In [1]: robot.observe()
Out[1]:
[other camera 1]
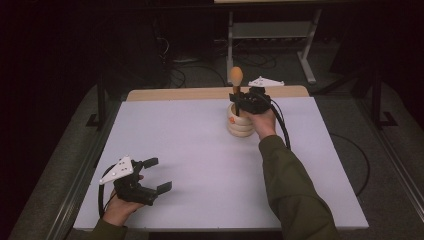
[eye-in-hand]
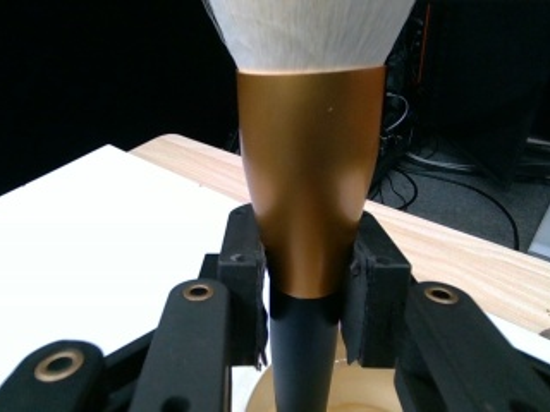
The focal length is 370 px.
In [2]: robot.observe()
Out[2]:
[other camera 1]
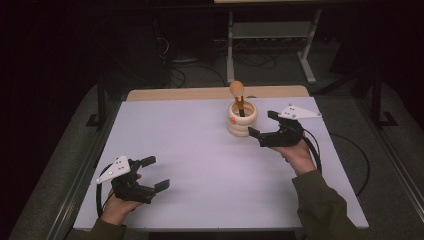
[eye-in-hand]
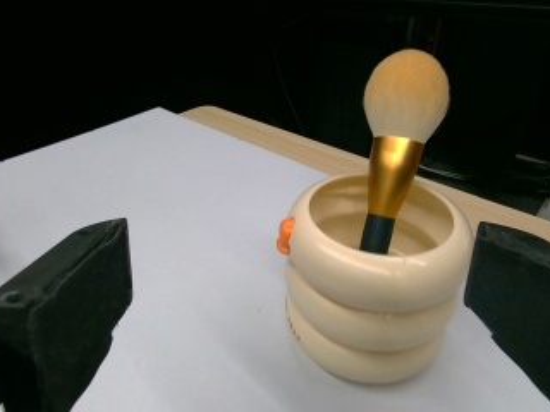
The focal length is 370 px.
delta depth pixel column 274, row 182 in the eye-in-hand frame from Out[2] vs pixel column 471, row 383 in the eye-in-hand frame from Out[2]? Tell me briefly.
by 19.1 cm
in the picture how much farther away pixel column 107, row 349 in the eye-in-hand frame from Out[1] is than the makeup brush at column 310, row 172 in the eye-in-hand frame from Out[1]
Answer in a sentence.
My estimate is 18.7 cm.
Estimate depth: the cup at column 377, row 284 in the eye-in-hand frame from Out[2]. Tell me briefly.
Maybe 17.7 cm.
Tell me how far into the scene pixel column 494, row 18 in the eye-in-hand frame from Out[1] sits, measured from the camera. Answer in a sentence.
That's 108.8 cm.
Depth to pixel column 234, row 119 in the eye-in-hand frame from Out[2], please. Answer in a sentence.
The depth is 62.4 cm.
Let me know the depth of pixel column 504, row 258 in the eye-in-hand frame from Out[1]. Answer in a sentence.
Pixel column 504, row 258 in the eye-in-hand frame from Out[1] sits about 31.4 cm away.
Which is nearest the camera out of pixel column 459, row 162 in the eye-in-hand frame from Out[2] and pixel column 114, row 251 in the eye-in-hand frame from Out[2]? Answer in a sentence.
It looks like pixel column 114, row 251 in the eye-in-hand frame from Out[2] is nearer.
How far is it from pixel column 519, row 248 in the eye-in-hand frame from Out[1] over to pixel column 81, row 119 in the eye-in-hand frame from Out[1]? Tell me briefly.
Around 132.0 cm, point to point.
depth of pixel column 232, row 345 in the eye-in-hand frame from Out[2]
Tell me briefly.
Looks like 25.3 cm.
